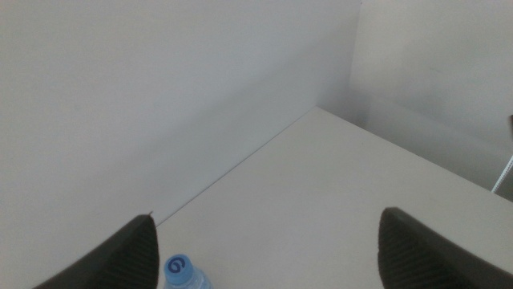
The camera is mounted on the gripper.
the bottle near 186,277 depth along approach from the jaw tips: 23.7cm
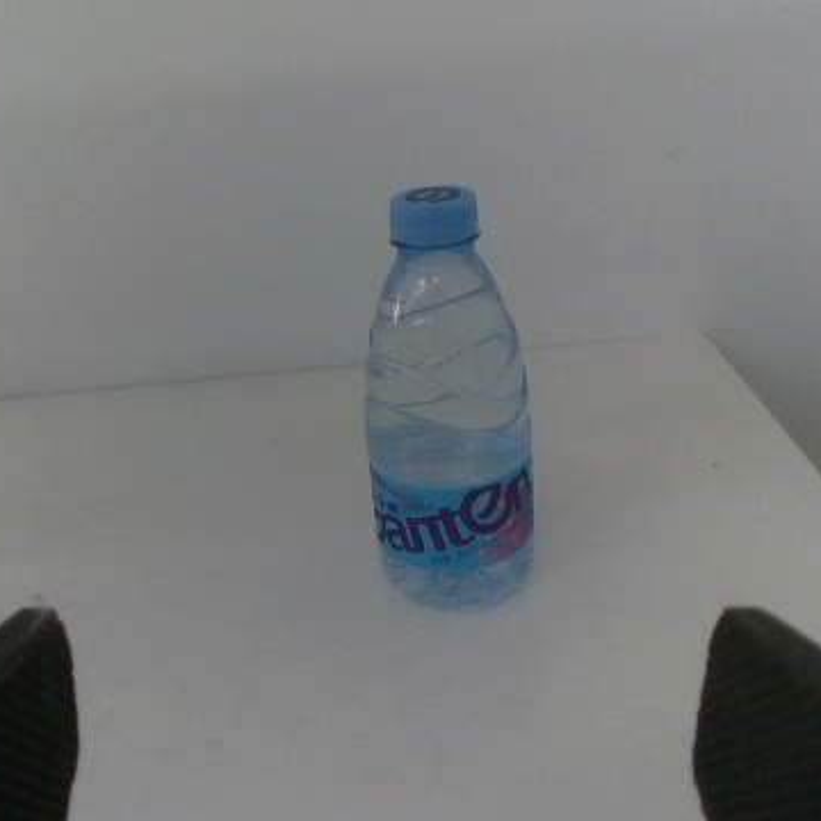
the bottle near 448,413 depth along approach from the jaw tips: 24.9cm
